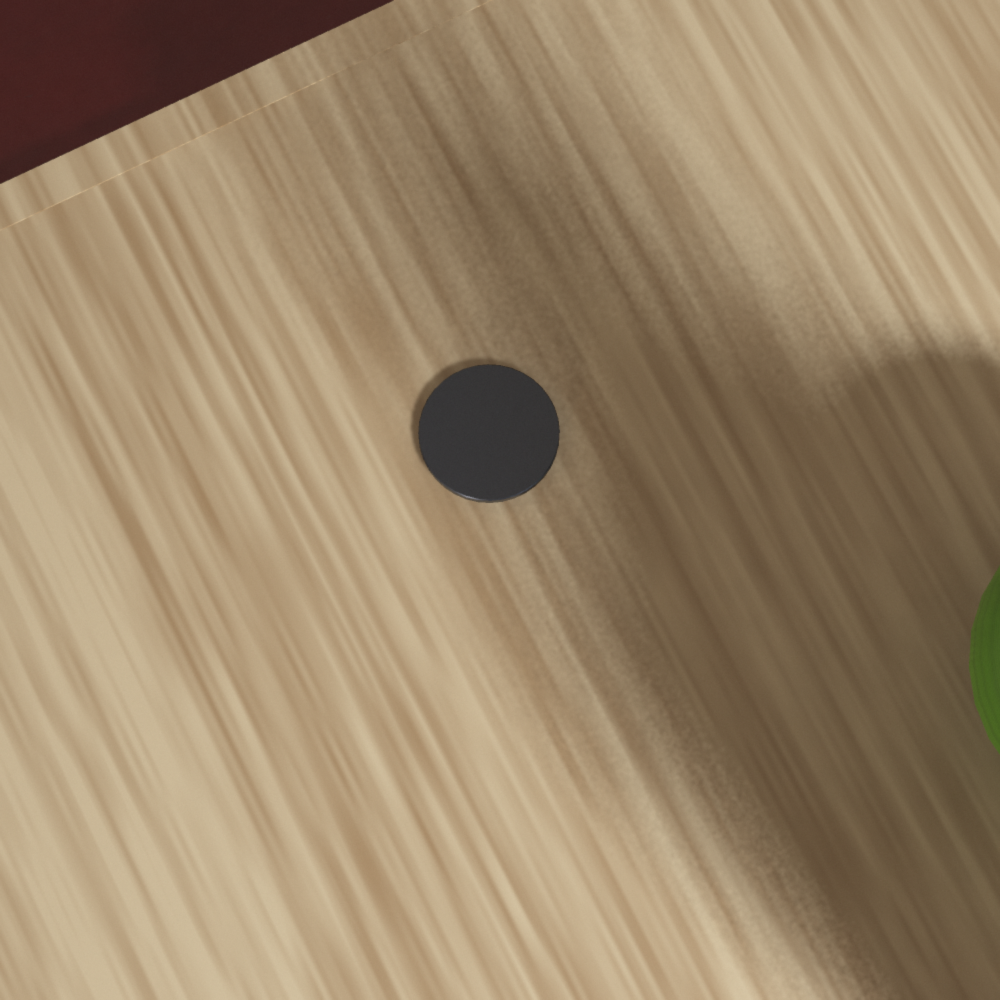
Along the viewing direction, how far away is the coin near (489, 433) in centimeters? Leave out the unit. 50.4
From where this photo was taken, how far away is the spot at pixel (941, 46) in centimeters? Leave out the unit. 52.4
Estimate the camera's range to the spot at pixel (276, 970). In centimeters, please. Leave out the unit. 48.3
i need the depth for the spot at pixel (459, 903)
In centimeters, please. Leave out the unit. 48.6
